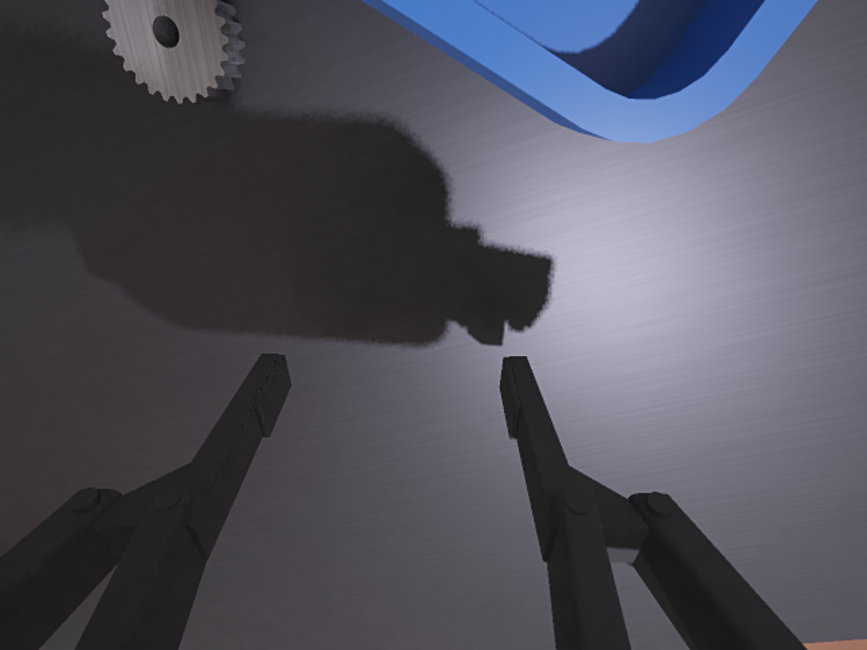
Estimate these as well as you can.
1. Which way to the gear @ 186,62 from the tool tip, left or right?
left
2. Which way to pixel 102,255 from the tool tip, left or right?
left
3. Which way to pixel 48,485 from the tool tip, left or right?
left
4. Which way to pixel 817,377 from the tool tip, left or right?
right
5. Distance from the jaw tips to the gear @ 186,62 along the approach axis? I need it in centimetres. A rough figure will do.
2 centimetres
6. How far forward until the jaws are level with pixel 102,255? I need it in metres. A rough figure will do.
0.03 metres
